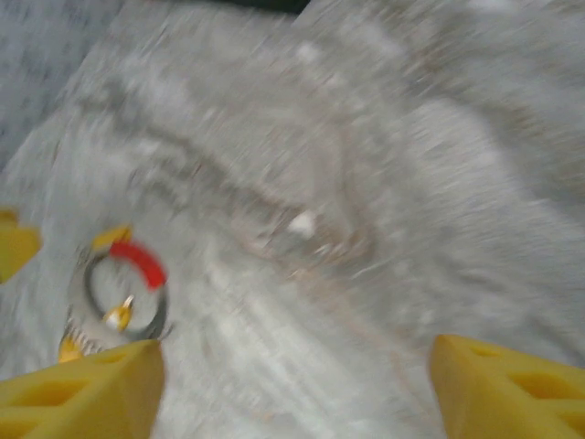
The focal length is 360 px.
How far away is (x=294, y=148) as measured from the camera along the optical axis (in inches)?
11.56

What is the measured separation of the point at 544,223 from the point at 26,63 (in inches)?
28.23

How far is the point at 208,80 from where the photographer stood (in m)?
0.390

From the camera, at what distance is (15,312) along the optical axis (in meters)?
0.371

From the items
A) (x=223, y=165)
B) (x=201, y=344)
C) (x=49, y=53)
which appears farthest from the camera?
(x=49, y=53)

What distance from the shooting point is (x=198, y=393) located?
9.47 inches

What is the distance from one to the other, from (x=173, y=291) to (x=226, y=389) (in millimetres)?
93

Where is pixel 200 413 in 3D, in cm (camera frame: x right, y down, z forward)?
(-6.1, 12.8, 23.4)

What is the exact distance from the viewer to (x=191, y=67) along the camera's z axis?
1.370 feet

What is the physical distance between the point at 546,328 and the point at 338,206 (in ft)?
0.450

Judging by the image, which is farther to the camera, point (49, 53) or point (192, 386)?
point (49, 53)

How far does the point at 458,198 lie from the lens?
0.218 m

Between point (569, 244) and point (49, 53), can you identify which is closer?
point (569, 244)

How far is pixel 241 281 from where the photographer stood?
0.862ft

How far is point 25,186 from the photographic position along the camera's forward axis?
48.2cm

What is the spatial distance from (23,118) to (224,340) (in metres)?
0.569

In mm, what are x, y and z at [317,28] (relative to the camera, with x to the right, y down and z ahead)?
(23, -186, 345)

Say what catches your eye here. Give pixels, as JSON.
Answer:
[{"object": "keyring", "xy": [123, 283]}]
